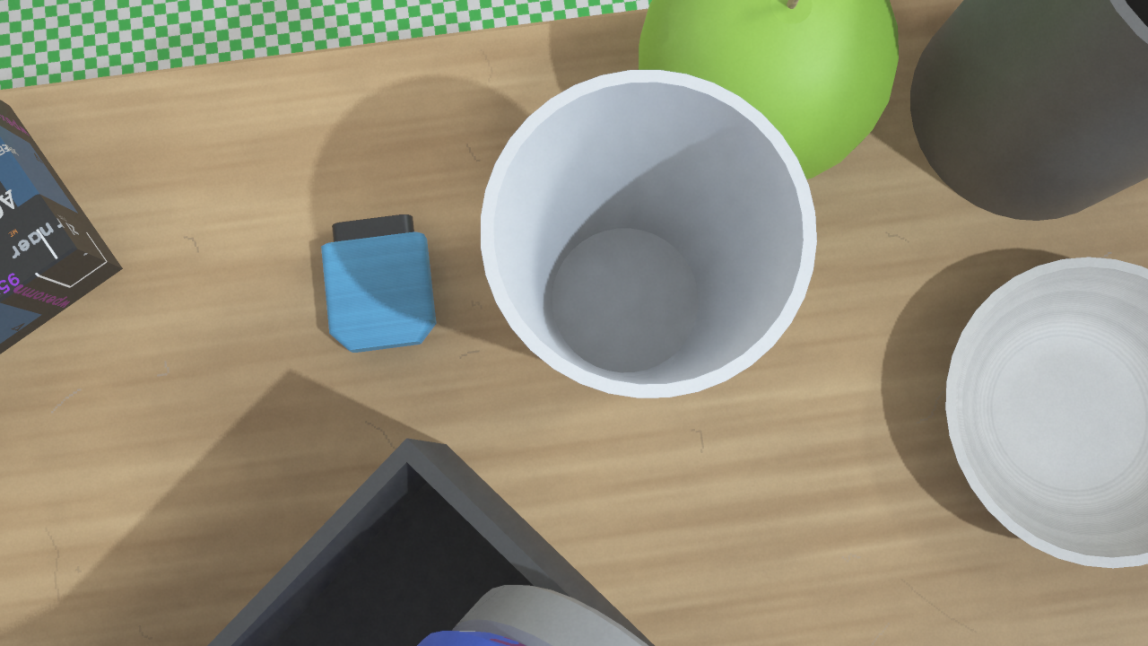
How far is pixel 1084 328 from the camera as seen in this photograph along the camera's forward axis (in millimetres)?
307

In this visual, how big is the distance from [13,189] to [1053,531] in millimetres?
326

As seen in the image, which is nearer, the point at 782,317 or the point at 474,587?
the point at 782,317

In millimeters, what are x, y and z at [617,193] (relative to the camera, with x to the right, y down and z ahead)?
(13, -38, 284)

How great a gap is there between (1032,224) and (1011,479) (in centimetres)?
8.4

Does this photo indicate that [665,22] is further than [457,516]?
No

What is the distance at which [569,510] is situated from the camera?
0.994ft

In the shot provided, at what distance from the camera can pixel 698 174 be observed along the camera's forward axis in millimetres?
259

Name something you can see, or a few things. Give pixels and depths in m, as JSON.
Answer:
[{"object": "bowl", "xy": [1059, 409], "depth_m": 0.304}]

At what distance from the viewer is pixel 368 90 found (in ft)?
1.059

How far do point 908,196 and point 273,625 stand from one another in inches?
9.25

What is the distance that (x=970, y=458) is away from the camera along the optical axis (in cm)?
29.0

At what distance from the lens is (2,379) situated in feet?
1.012

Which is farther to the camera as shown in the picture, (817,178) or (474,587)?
(817,178)

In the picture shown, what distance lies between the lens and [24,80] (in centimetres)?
131.4

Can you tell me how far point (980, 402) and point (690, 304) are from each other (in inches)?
3.77

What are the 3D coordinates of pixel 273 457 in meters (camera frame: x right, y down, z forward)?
(-0.095, 0.042, 0.305)

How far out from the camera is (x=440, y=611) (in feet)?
0.970
